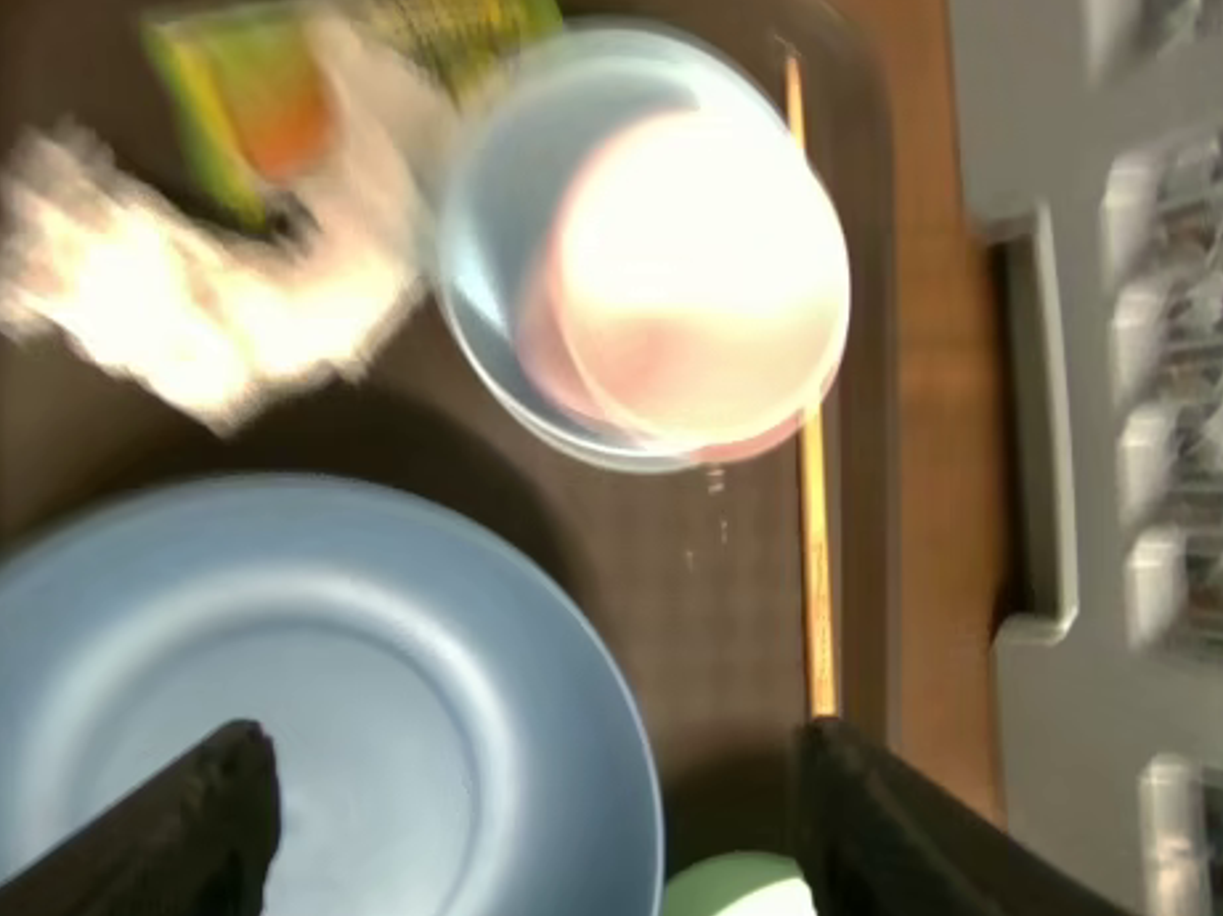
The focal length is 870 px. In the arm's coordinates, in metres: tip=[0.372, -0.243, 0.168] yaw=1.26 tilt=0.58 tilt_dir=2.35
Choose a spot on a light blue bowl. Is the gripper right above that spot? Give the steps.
Light blue bowl: pixel (606, 75)
Going straight down, the gripper lands at: (355, 597)
Error right in the image ≈ 0.064 m
Error up in the image ≈ 0.152 m
Image right, in the arm's axes = (cos(yaw), sin(yaw)) = (cos(1.26), sin(1.26)) = (0.306, 0.952)
Image up, in the arm's axes = (-sin(yaw), cos(yaw)) = (-0.952, 0.306)
Move = error right · image right + error up · image up = 0.064 · (0.306, 0.952) + 0.152 · (-0.952, 0.306) = (-0.125, 0.107) m
Goal = tip + move = (0.372, -0.243) + (-0.125, 0.107) = (0.247, -0.136) m
Distance to move = √((-0.125)² + 0.107²) = 0.165 m
Lined up (within 0.02 m)? 0.165 ≥ 0.02, so no
